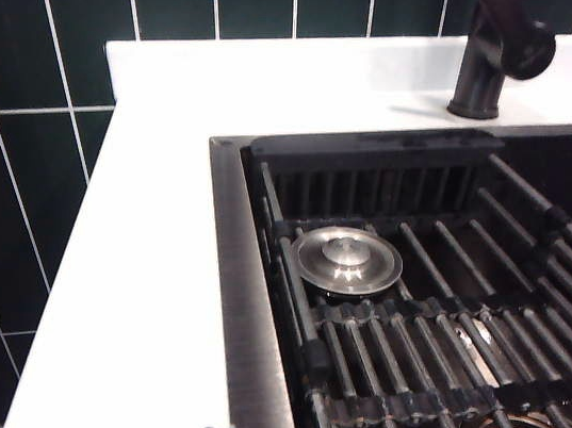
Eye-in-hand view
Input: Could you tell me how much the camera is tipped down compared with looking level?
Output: Around 30 deg.
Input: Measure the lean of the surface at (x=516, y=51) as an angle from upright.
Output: Around 7 deg.
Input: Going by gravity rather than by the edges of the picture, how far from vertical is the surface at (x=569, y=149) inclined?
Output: Around 6 deg.
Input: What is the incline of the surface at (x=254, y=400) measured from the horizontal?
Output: Around 2 deg.
